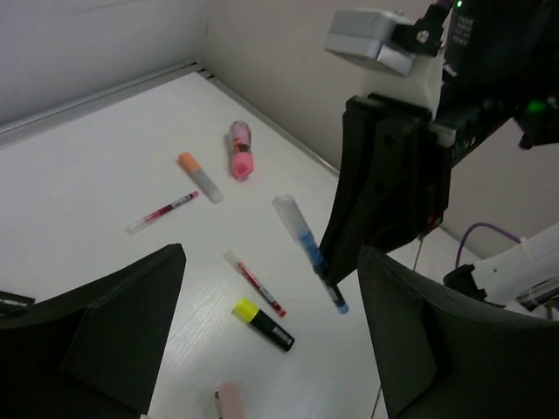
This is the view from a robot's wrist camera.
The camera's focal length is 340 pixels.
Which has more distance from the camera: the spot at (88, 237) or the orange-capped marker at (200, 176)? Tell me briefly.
The orange-capped marker at (200, 176) is further.
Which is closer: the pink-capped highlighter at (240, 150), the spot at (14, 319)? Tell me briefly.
The spot at (14, 319), I think.
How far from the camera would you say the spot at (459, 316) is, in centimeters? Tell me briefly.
The spot at (459, 316) sits about 6.9 centimetres away.
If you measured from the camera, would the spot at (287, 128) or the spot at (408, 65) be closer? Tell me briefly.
That's the spot at (408, 65).
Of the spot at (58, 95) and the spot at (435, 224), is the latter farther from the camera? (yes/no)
No.
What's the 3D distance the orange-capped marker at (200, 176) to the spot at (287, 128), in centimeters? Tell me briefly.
Just about 36.0 centimetres.
